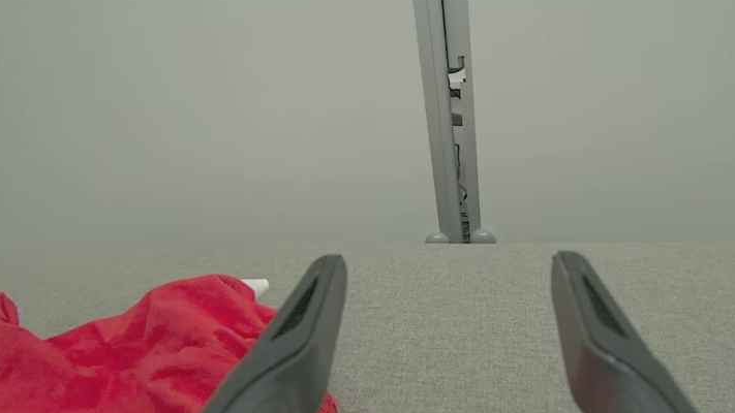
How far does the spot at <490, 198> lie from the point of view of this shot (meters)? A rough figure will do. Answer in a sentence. The depth of the spot at <490, 198> is 0.75 m.
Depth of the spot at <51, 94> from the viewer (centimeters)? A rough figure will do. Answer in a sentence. The spot at <51, 94> sits 84 cm from the camera.
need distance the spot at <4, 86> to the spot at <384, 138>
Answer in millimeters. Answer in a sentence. A straight line from the spot at <4, 86> to the spot at <384, 138> would be 603 mm long.
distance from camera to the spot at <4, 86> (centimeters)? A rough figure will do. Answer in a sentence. From the viewpoint of this photo, the spot at <4, 86> is 85 cm away.
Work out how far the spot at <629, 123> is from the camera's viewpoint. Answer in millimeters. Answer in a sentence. In camera coordinates, the spot at <629, 123> has a depth of 635 mm.
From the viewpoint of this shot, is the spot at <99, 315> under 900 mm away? yep
